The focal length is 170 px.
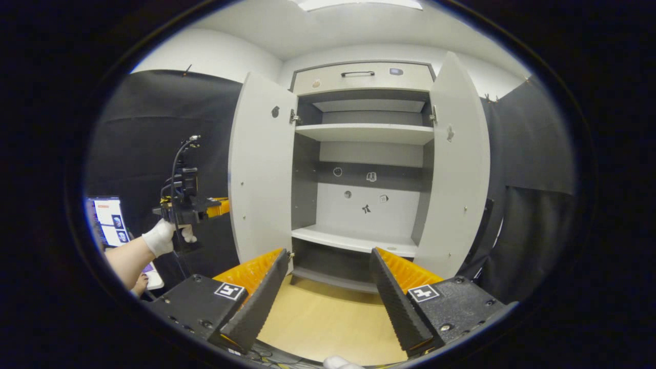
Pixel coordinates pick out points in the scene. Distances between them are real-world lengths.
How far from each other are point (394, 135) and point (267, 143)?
0.160 meters

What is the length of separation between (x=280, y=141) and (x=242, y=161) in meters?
0.063

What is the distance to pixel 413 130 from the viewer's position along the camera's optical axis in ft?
0.511

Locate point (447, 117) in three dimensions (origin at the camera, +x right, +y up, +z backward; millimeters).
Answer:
(102, 69, -101)

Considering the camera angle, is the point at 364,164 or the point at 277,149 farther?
the point at 364,164

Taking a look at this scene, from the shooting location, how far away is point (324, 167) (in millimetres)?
312

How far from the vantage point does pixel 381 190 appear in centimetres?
28.1

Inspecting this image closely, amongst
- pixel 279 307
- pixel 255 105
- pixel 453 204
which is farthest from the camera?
pixel 279 307

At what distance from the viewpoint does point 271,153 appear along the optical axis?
0.175 m

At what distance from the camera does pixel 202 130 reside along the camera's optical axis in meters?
0.332

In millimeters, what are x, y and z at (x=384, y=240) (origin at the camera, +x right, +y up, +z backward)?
(90, -97, -245)

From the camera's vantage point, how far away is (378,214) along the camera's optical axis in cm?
28.7

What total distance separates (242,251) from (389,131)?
0.228m

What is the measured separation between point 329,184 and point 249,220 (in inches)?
7.25

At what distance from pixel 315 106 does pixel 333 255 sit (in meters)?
0.307

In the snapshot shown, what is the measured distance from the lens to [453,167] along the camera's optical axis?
0.100 metres

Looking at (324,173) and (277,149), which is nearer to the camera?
(277,149)

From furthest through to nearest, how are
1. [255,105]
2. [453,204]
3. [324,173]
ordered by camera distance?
[324,173] → [255,105] → [453,204]

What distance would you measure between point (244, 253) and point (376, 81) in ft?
0.903

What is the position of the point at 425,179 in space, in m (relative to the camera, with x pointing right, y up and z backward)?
(0.146, 0.016, -0.220)

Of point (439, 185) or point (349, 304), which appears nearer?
point (439, 185)

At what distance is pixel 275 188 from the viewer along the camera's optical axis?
19.4cm

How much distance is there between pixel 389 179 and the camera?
0.898ft
